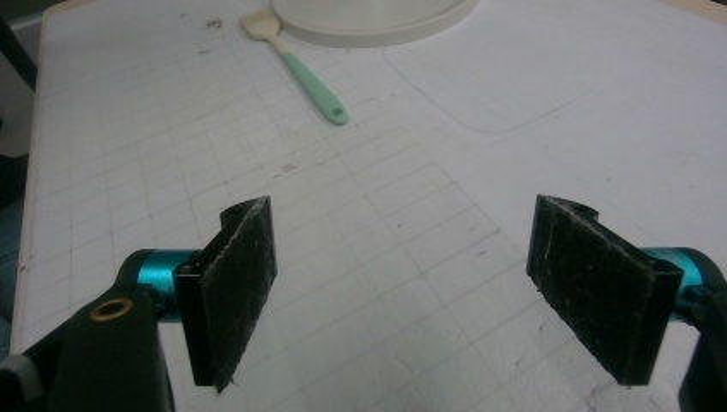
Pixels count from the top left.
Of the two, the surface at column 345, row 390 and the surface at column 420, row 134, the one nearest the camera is the surface at column 345, row 390.
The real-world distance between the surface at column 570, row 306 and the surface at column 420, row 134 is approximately 17 centimetres.
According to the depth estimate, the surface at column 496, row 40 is 30 centimetres from the camera.
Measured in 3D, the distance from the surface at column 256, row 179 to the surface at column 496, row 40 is 22 centimetres.
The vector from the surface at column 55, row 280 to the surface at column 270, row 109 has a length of 17 centimetres.
